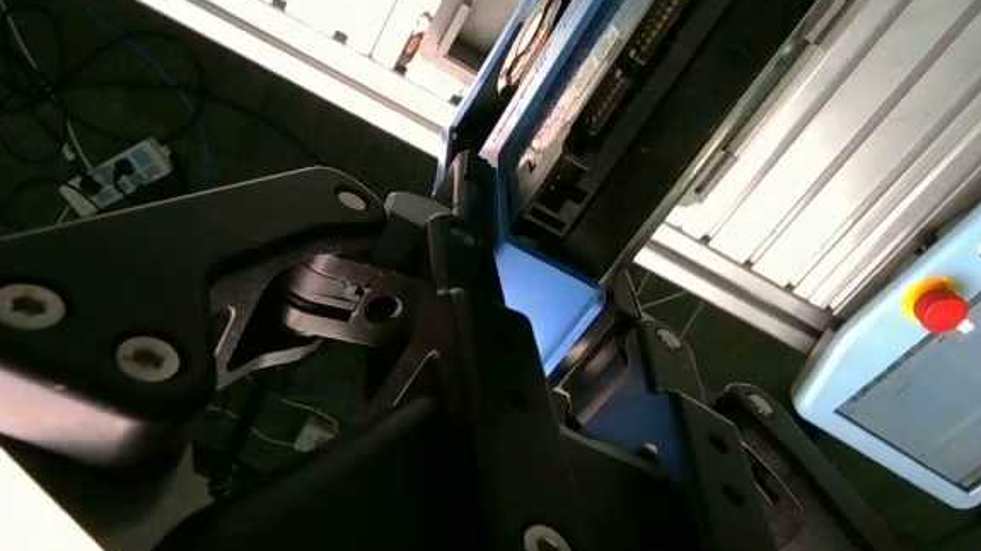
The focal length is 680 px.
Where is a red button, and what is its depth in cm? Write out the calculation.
Location: (942, 309)
Edges: (924, 292), (958, 325)
Size in the image = √((958 − 924)² + (325 − 292)²) = 47 px
Actual size ≈ 3.0 cm
Depth = focal length × actual size ÷ size in the image = 680 × 3.0 ÷ 47 = 43.4 cm
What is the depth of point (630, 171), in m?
0.130
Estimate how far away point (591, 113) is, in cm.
12.8
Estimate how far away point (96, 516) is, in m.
0.063
